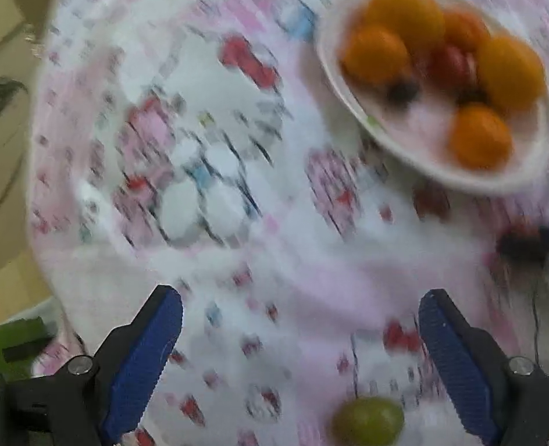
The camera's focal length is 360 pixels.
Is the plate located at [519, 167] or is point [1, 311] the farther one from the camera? Point [1, 311].
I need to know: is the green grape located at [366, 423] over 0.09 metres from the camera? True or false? True.
